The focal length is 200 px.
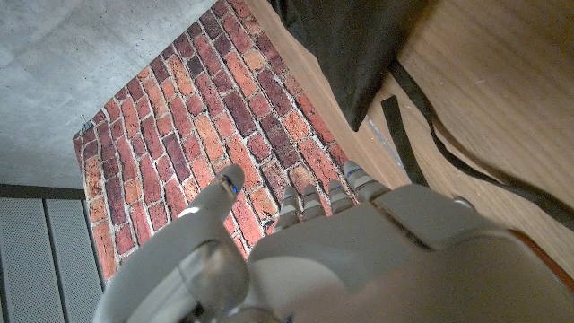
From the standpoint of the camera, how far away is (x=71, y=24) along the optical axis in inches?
28.53

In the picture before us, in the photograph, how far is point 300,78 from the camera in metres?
0.59

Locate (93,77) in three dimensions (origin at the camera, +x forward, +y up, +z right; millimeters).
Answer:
(874, 359, -827)

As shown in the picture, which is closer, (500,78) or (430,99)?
(500,78)

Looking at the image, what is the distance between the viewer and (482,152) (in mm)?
166

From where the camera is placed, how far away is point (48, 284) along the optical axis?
1.02 meters

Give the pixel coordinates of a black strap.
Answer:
[401, 136]

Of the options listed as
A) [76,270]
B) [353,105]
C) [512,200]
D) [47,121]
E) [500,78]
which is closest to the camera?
[500,78]

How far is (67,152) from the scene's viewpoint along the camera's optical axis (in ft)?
3.59

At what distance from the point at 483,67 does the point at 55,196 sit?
6.089ft

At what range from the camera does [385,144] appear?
31.9 cm

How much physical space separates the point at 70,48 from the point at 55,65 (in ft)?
0.32

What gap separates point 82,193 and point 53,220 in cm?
20.9

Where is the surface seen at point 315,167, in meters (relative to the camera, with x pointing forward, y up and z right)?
(0.599, -0.001, 0.098)

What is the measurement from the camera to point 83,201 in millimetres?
1304

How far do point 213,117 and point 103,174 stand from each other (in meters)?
0.49

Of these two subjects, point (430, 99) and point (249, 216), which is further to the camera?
point (249, 216)

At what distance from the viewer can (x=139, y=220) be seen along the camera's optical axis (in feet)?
2.26
